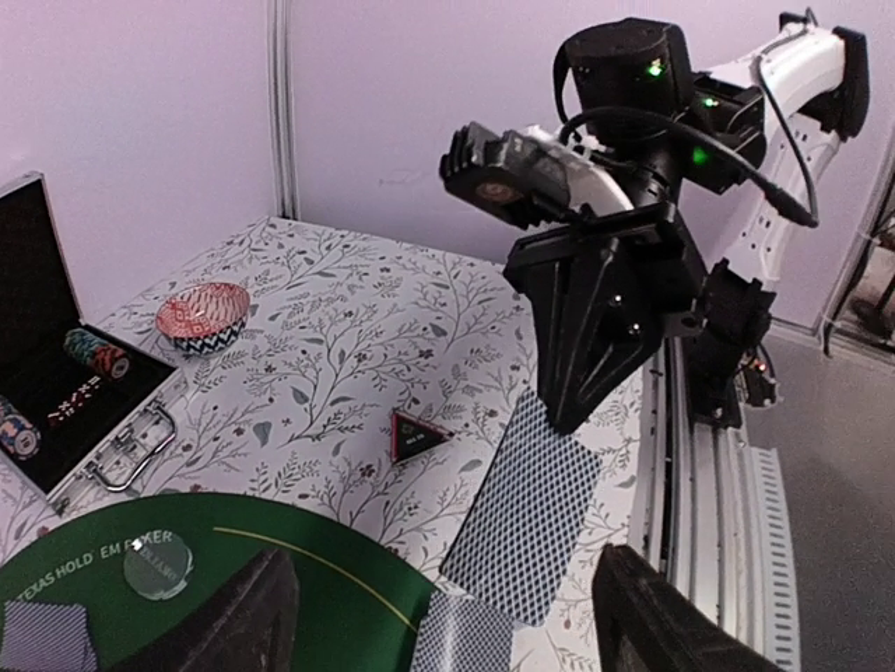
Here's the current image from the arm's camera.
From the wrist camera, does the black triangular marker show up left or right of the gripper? left
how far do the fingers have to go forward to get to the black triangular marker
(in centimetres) ~29.7 centimetres
